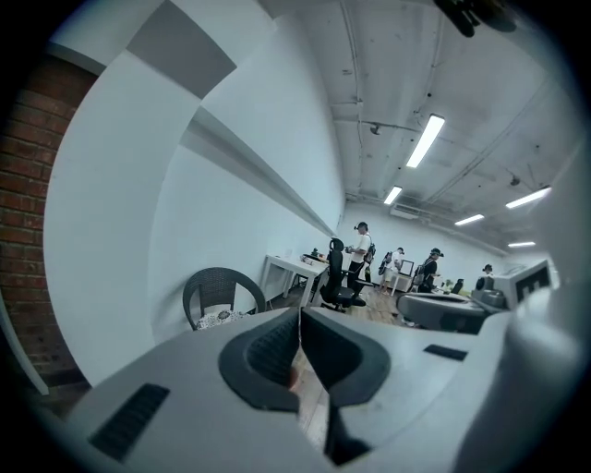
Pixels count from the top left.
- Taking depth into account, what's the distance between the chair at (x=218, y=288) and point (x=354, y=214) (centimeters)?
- approximately 532.6 cm
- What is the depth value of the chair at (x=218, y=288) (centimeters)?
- approximately 89.4 cm
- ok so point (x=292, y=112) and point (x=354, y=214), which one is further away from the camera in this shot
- point (x=354, y=214)
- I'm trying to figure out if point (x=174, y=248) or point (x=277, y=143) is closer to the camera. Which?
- point (x=174, y=248)
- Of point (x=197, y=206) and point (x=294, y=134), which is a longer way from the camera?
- point (x=294, y=134)
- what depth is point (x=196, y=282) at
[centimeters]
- approximately 74.3 cm
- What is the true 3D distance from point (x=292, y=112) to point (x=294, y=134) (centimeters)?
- approximately 20.4 cm
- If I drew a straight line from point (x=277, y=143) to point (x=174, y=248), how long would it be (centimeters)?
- approximately 102.8 cm
